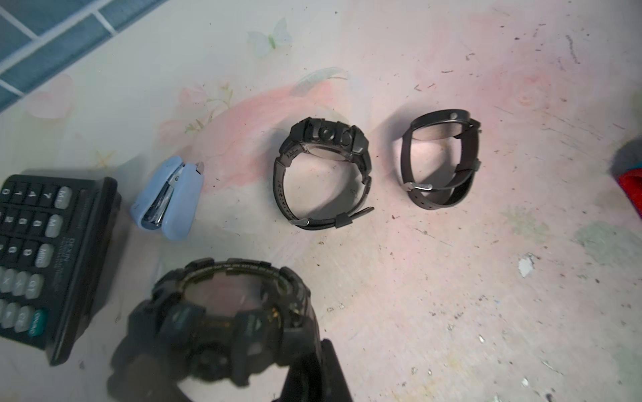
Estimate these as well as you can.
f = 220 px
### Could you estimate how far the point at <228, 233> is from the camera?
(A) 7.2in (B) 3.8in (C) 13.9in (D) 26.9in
A

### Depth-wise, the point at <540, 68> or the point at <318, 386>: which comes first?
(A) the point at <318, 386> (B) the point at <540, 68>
A

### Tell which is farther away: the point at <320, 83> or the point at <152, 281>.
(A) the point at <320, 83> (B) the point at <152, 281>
A

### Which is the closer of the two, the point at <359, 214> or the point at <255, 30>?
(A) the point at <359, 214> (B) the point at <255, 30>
A

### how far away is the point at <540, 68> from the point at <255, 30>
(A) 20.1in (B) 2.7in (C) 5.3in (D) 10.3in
D

